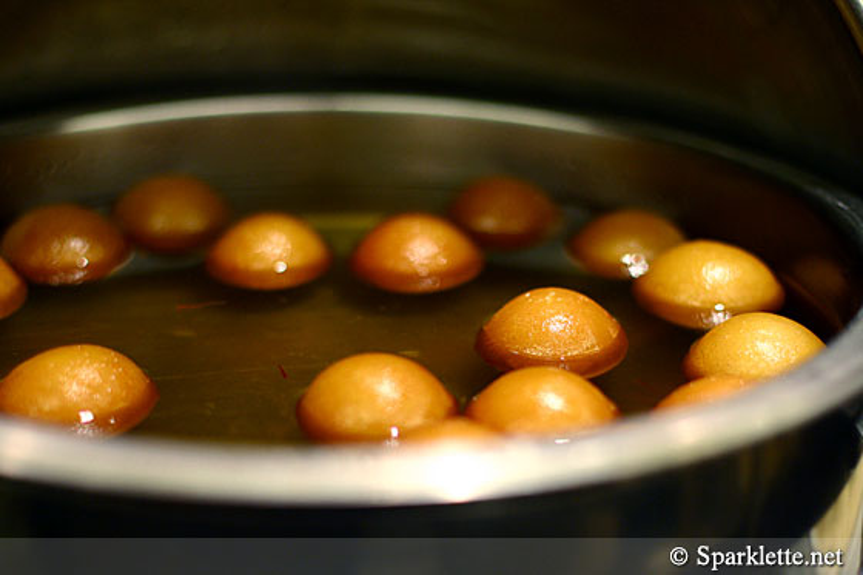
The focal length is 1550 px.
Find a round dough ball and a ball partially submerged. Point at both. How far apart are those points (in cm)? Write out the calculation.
Round dough ball: at (372, 400), depth ≈ 39.6 cm
Ball partially submerged: at (552, 333), depth ≈ 44.3 cm
Offset across the image ≈ 5.2 cm
Depth offset = 44.3 - 39.6 = 4.7 cm
Straight-line distance = √(offset across the image² + depth offset²) = √(5.2² + 4.7²) = 7.0 cm
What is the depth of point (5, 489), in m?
0.322
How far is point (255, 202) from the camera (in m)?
0.557
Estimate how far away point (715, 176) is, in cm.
53.7
